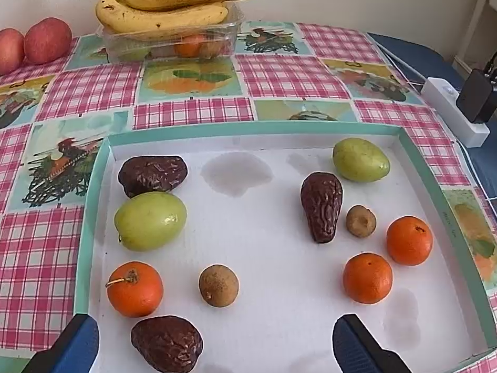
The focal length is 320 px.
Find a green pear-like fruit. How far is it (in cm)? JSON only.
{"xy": [149, 218], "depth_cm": 19.8}
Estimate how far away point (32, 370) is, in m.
0.073
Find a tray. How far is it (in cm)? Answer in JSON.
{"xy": [266, 368], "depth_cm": 18.2}
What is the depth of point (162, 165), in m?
0.238
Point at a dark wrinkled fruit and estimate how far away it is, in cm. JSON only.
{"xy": [321, 194], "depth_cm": 21.9}
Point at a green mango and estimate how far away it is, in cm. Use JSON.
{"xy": [356, 157], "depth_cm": 23.9}
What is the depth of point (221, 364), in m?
0.183
